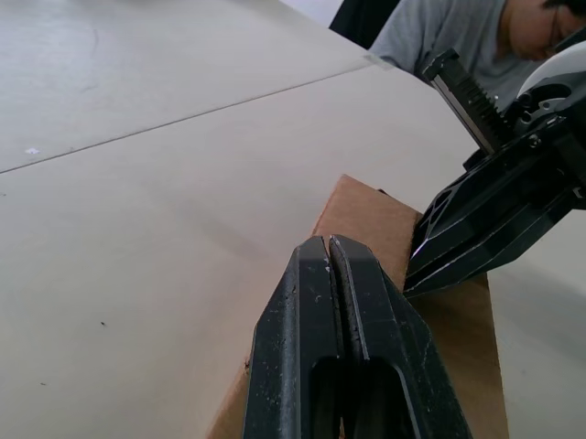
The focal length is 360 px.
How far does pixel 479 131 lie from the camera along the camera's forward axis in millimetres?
145

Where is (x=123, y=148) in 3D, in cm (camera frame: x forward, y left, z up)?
(22.4, 10.7, 4.4)

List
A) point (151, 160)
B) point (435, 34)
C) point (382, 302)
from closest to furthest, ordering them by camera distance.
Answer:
point (382, 302)
point (151, 160)
point (435, 34)

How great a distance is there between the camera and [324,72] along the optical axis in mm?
450

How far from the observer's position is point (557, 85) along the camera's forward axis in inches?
5.54

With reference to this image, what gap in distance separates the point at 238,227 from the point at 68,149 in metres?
0.110

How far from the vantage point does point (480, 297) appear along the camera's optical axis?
5.10 inches

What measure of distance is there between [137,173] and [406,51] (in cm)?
80.6

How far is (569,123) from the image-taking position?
4.73 inches

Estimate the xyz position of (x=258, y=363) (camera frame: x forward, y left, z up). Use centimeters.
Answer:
(5.8, 0.6, -2.4)

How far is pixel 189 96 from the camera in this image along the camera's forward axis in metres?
0.295

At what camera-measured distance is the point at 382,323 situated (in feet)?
0.200

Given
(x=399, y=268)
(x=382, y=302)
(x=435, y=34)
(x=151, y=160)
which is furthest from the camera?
(x=435, y=34)

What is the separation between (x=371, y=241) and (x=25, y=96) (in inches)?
9.51

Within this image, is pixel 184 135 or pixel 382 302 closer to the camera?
pixel 382 302

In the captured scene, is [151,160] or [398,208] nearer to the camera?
[398,208]

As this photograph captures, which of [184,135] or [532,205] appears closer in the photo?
[532,205]

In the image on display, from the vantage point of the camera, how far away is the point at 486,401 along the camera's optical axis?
0.338 feet

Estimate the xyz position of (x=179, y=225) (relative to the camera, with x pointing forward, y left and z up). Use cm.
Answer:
(19.7, 6.3, -0.4)

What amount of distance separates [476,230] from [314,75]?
1.173ft

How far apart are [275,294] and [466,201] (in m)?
0.083

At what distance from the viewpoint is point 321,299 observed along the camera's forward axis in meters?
0.066

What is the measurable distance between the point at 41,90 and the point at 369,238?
24.5 cm
